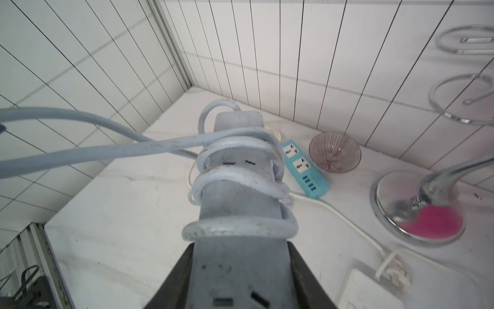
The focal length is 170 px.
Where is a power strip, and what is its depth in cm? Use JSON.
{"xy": [312, 182], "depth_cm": 41.4}
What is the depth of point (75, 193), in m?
0.619
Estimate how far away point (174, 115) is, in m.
0.706
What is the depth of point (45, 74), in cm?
45.8
